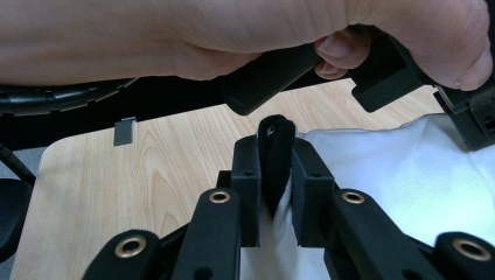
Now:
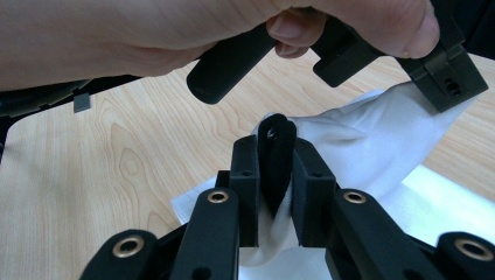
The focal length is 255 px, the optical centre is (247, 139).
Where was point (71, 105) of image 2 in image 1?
[111, 133]
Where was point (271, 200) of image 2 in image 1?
moved
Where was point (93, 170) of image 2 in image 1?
hidden
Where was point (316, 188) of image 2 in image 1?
on the gripper
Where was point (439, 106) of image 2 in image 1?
moved
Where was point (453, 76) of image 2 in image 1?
moved
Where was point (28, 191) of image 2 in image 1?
[55, 254]
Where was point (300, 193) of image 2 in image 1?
on the gripper
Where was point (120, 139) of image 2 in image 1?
[162, 198]
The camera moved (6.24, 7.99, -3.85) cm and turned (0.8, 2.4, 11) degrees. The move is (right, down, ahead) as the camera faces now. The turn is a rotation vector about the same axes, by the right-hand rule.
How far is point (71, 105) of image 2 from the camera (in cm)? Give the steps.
In image 1: (111, 133)
Lens distortion: small
Without the rotation = (111, 133) rotated by (-0.8, -2.4, -11) degrees = (99, 164)
Parallax in y = 164 - 105 = 59 px
Pixels from centre = 164 - 139 = 25 px
Depth = (focal length * move down - pixels from centre * move ahead) / parallax = (255 * 7.99 - 25 * (-3.85)) / 59 = (2037.45 - (-96.25)) / 59 = 2133.7 / 59 = 36.2 cm
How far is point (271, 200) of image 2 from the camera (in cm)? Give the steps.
In image 1: it moved, so can't triangulate
Estimated depth ~ 9.0 cm
